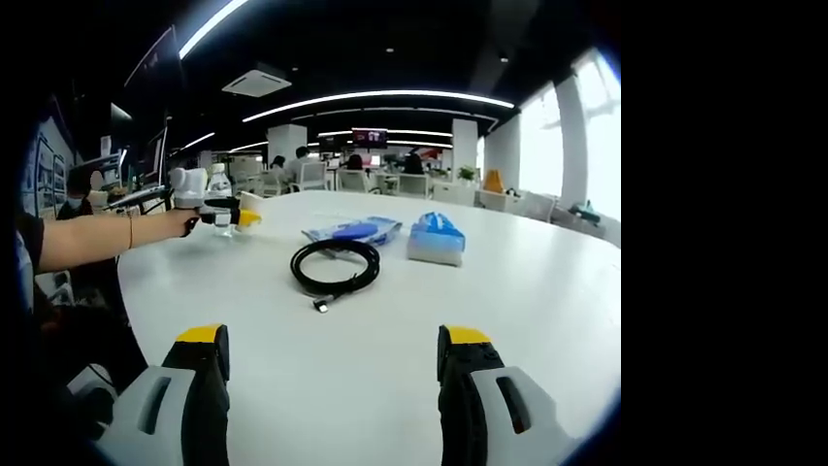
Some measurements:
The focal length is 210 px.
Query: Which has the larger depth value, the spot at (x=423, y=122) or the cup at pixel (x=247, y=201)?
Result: The spot at (x=423, y=122)
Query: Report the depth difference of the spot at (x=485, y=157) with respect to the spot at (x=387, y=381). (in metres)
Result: 3.35 meters
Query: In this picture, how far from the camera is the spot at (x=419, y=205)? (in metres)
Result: 0.86 meters
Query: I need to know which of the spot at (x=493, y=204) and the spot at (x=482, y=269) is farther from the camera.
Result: The spot at (x=493, y=204)
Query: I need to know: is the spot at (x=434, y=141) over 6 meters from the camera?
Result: No
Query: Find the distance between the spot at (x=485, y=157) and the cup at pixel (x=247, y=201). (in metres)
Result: 5.23 meters
